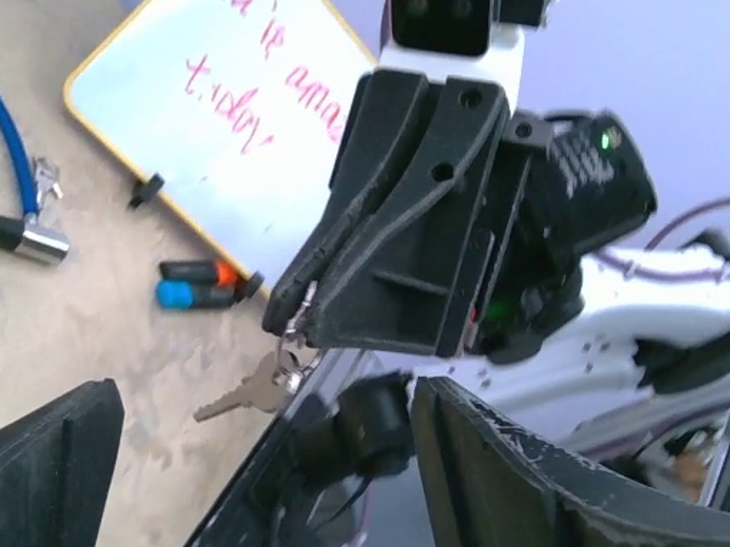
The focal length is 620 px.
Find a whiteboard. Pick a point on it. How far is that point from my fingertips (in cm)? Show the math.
Where the fingertips would meet: pixel (268, 391), depth: about 14.8 cm
Whiteboard: pixel (209, 93), depth: about 62.9 cm
Forward = object depth - fingertip depth = 62.9 - 14.8 = 48.1 cm
Right of the fingertips: about -8.6 cm
Down from the fingertips: about -22.2 cm
Straight-line distance = sqrt(forward^2 + right^2 + down^2) = sqrt(48.1^2 + (-8.6)^2 + (-22.2)^2) = 53.7 cm
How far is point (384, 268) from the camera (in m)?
0.204
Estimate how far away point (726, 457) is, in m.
0.653
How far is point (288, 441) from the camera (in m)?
0.628
